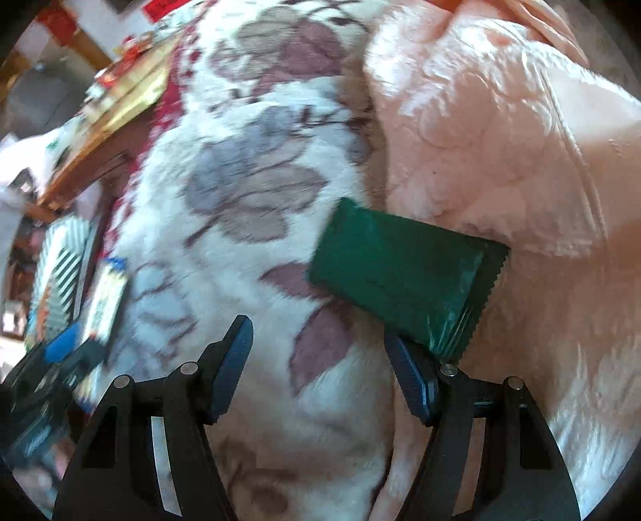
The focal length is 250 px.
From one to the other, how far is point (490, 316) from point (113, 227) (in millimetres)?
340

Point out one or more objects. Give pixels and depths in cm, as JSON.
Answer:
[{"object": "pink quilt", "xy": [501, 140], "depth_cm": 6.9}, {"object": "dark green snack packet", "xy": [401, 273], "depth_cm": 9.6}]

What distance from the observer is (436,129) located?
0.097 metres

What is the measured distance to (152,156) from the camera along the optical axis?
22.7cm

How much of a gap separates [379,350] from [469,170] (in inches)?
3.85

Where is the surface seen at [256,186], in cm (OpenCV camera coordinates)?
(-4.3, -5.3, 16.6)

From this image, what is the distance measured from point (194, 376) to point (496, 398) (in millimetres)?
101

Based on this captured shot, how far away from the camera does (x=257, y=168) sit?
0.173 meters

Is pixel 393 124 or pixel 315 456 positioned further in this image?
pixel 393 124

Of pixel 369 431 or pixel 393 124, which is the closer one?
pixel 369 431

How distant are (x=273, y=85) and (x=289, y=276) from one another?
22.0 cm

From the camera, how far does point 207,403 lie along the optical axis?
61 mm

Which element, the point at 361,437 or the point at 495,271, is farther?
the point at 361,437

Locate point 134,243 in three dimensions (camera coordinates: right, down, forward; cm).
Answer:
(-17.0, -1.7, 18.3)

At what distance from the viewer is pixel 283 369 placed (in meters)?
0.127

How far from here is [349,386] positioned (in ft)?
0.388

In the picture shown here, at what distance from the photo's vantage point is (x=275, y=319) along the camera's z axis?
13.6cm

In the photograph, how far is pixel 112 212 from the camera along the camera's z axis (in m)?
0.225
